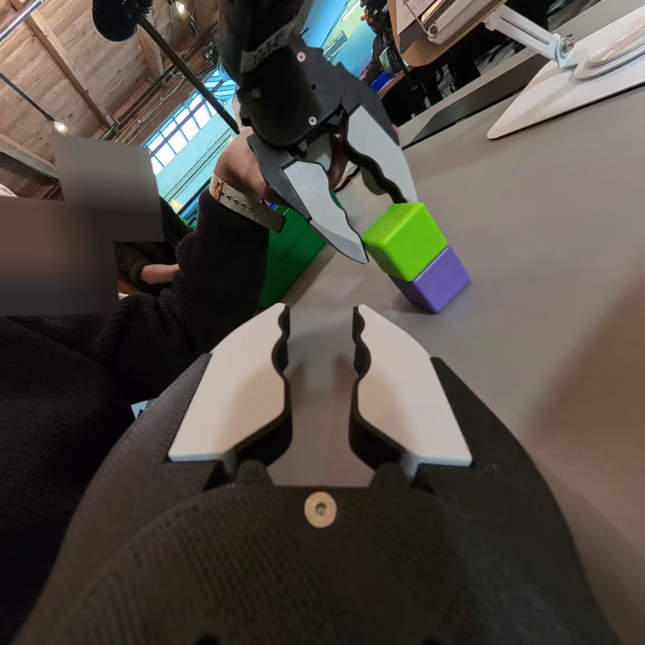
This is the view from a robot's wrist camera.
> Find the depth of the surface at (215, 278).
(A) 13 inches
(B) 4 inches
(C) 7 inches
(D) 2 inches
(A)
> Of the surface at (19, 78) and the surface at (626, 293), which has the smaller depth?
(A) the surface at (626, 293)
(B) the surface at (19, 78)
(A)
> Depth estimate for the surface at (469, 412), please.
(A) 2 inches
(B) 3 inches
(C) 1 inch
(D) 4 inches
(B)
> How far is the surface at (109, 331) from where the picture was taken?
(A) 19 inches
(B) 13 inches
(B)
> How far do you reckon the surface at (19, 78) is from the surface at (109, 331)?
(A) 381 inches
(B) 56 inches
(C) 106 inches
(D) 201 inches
(D)
